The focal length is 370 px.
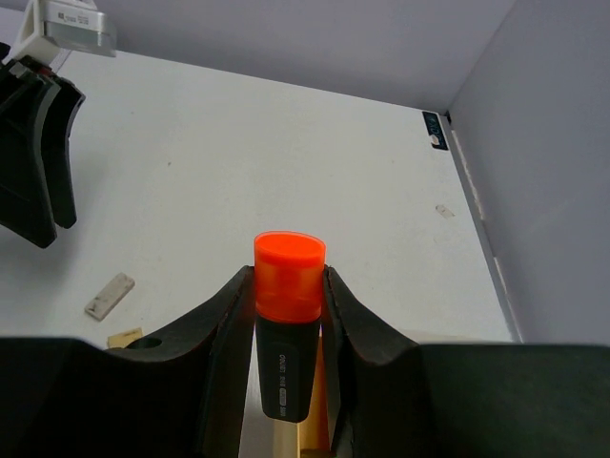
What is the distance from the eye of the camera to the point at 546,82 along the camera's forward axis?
566 millimetres

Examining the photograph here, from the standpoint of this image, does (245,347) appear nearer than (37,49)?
Yes

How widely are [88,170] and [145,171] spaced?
7.3 cm

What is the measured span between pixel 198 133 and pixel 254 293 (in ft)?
1.72

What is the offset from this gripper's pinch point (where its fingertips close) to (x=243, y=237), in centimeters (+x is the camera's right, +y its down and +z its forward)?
(-7.7, -1.3, 35.2)

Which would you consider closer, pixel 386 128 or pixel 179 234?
pixel 179 234

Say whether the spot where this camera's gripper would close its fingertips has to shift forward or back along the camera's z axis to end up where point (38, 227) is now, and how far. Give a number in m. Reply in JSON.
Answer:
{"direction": "forward", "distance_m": 0.126}

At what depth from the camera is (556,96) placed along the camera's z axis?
0.55 meters

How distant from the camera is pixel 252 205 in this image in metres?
0.54

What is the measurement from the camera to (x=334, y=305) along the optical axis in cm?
10.3

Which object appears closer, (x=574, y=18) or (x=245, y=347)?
(x=245, y=347)

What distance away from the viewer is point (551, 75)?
1.835ft

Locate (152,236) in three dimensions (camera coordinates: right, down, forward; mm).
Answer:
(-193, 2, 471)

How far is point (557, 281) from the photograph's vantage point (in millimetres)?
506

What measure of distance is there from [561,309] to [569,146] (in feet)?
0.74

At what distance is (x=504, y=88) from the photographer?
659mm

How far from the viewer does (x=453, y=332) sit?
0.50m

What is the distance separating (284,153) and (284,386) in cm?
49.7

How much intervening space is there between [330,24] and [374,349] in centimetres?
73.2

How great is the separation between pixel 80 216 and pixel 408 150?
1.772 feet

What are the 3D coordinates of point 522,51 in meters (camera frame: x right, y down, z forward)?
(0.368, -0.311, 0.625)

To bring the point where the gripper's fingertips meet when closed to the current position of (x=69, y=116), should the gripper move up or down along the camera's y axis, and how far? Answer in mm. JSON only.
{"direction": "up", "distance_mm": 118}

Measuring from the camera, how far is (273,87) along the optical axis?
27.62 inches

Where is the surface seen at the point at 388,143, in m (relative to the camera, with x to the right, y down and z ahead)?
(0.153, -0.168, 0.687)

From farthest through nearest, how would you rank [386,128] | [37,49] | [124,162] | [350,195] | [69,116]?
[386,128] > [350,195] > [124,162] > [69,116] > [37,49]

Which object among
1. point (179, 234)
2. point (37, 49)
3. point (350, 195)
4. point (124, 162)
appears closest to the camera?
point (37, 49)

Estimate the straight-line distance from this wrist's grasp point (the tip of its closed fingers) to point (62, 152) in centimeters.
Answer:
28.3
